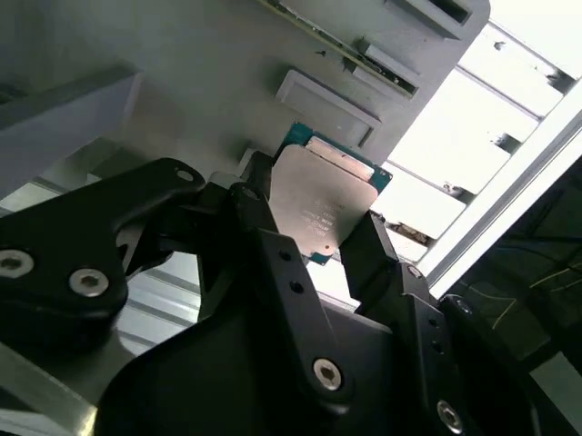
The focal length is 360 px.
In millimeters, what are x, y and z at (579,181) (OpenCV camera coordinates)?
(860, -101, 1055)

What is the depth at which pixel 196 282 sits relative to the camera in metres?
0.28

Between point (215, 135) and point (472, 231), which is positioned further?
point (472, 231)

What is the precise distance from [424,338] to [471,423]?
21 millimetres

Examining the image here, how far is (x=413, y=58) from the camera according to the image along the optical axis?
0.18 m

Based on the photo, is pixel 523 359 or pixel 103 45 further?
pixel 523 359

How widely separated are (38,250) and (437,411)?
78 mm

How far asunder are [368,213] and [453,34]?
0.296 feet

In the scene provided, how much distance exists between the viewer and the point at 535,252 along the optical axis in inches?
47.15

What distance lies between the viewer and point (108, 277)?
0.07 meters

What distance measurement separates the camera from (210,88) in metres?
0.20

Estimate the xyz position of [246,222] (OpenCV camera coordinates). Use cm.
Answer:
(-1.1, 0.2, 9.6)

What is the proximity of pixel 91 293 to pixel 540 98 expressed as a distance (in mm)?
238

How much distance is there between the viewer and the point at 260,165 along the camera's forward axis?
136mm

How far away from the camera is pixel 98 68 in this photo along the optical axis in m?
0.19

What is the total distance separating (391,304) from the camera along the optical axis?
10.8 centimetres

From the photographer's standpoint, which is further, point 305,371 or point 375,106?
point 375,106

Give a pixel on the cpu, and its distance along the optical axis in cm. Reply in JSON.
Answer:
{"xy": [324, 195], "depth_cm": 14.4}
